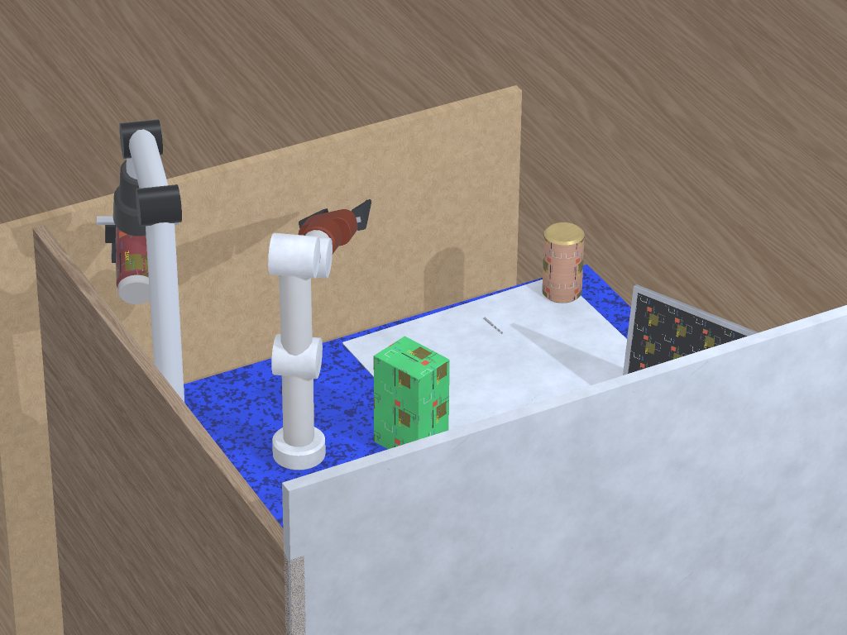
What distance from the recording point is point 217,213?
5.210 metres

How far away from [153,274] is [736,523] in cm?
90.9

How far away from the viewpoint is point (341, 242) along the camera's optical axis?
497.1 centimetres

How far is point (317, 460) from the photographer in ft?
15.893

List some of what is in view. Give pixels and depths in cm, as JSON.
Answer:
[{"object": "can", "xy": [562, 262], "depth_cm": 516.5}]

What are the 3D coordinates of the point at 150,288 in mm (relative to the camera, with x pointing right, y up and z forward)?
(-394, 41, 4560)

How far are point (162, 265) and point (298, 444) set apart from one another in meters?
0.444

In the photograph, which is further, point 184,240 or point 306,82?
point 306,82

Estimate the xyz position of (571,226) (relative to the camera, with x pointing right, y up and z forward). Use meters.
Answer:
(0.244, 0.149, 5.182)

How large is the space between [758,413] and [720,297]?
218.9cm

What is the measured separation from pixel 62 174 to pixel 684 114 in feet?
4.639

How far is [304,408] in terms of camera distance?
4796 mm

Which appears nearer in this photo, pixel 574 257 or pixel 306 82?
pixel 574 257

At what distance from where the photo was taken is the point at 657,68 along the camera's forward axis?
24.069 feet

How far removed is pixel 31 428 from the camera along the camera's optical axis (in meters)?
5.258

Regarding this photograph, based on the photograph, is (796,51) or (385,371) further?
(796,51)

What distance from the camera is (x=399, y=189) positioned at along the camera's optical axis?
17.622 ft

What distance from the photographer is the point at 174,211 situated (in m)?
4.483
